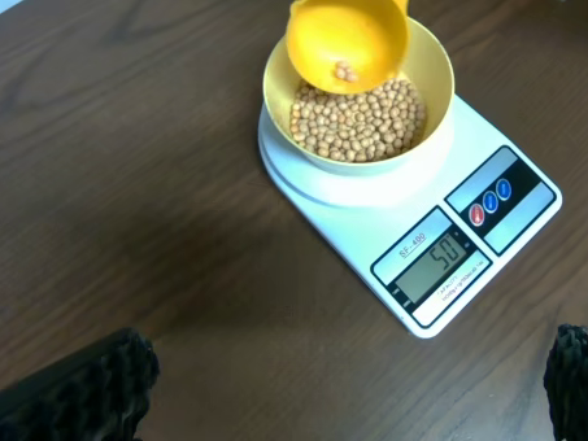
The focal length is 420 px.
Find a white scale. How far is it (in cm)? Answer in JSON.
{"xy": [426, 225], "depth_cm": 29.2}
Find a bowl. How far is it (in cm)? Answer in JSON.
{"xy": [426, 65], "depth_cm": 28.8}
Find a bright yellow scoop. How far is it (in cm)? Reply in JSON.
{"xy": [348, 11], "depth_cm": 22.6}
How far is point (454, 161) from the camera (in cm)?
30.9
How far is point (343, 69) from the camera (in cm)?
24.3
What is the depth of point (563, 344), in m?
0.10
